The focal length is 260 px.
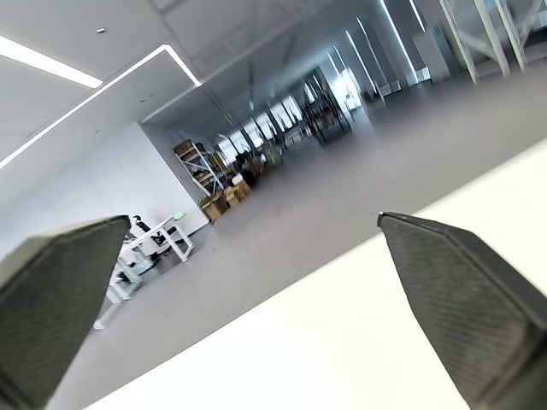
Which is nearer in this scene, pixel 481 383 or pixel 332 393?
pixel 481 383

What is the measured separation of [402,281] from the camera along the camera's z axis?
84mm

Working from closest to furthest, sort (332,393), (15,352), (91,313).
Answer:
1. (15,352)
2. (91,313)
3. (332,393)

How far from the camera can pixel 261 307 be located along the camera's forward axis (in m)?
0.514

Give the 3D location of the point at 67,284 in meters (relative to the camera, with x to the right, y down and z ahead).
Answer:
(-0.051, 0.017, 0.065)

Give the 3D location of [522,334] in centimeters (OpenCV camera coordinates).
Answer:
(4.6, 2.2, 4.7)

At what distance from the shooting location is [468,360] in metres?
0.060

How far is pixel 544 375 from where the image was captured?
44 millimetres

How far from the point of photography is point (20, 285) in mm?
52

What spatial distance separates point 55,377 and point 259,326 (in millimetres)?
426

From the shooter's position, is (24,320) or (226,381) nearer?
(24,320)

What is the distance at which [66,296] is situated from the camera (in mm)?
64

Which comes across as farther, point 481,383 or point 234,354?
point 234,354

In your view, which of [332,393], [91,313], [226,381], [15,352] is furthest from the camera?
[226,381]

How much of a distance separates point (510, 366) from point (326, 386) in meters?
0.280

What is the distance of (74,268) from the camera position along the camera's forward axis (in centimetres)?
6.7

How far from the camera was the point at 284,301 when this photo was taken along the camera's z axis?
48.6cm

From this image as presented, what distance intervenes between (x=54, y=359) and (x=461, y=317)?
9.6 cm

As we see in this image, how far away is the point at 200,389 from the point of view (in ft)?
1.313

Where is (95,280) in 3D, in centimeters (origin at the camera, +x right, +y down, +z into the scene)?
(-5.1, 1.9, 7.5)

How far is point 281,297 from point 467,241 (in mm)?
467

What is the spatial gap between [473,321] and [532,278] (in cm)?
30.1
